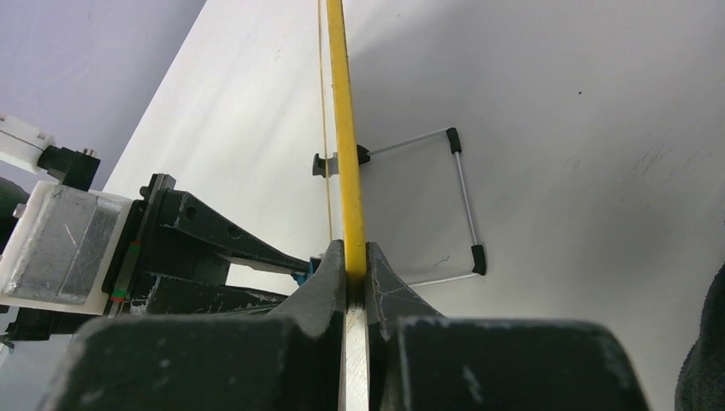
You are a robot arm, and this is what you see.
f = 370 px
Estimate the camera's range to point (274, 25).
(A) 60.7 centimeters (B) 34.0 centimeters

(A) 60.7 centimeters

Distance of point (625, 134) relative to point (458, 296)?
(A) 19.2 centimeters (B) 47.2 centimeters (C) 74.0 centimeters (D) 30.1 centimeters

(A) 19.2 centimeters

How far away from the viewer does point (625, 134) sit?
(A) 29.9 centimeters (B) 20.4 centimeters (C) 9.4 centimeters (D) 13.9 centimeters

(A) 29.9 centimeters

